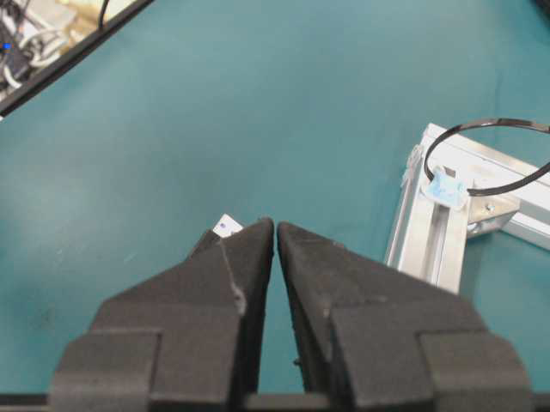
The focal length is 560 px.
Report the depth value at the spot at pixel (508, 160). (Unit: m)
Approx. 0.303 meters.
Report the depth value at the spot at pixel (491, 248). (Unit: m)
Approx. 0.300 meters.
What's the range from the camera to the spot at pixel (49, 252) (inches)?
Approx. 9.3 inches.
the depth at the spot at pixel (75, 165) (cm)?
Approx. 26.7 centimeters.
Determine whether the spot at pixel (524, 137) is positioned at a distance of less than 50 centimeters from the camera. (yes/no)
Yes.
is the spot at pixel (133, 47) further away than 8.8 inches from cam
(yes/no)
Yes.
